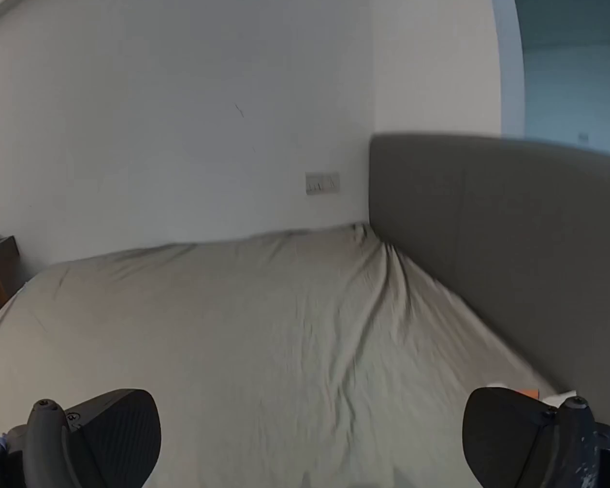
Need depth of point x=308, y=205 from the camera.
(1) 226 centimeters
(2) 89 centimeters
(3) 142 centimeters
3
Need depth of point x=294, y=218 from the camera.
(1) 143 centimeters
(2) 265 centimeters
1
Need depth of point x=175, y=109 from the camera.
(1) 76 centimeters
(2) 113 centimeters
2
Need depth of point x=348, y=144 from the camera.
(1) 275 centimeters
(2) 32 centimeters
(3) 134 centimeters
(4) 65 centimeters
3
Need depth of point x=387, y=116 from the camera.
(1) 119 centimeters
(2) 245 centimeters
1
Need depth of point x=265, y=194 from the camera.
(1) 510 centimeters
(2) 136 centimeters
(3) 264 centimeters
2
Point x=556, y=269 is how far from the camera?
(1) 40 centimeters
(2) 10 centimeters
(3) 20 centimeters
1
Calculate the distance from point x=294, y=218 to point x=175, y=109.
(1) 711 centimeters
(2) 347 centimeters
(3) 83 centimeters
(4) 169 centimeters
3
